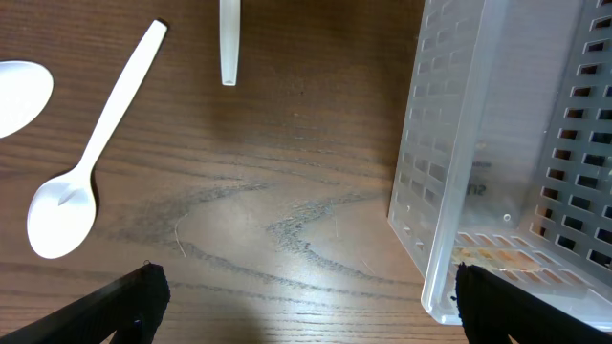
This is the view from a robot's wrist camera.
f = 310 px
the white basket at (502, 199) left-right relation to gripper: right
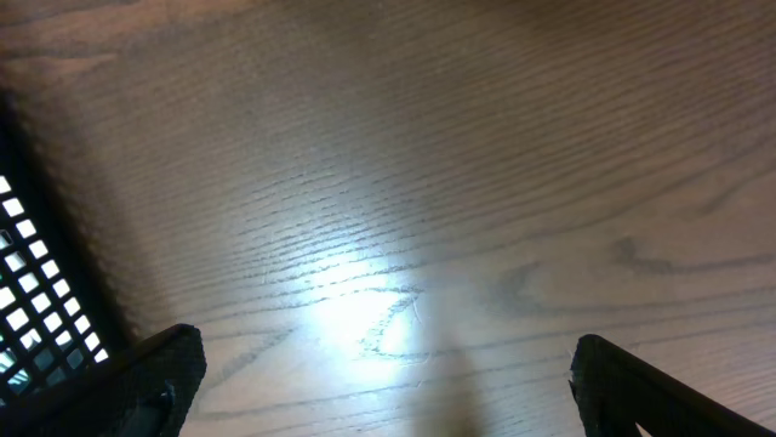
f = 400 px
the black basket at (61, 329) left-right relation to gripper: left
